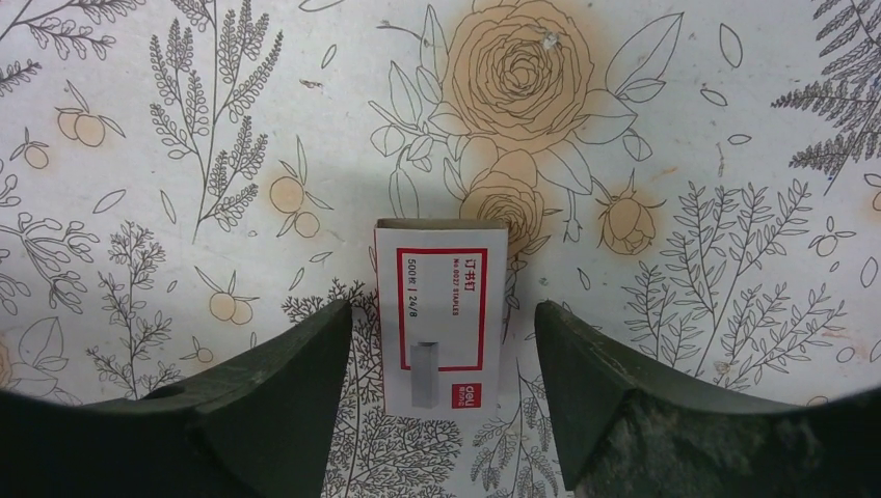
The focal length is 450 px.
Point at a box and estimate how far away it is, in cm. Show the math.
Location: (442, 256)
Edges: (380, 320), (501, 320)
Span in the image = 501 - 380 = 121 px
True span ≈ 3.8 cm
Depth = focal length × true span / span in the image = 450 × 3.8 / 121 = 14.1 cm
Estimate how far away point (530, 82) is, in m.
0.125
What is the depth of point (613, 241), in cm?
14.2
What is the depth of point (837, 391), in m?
0.162
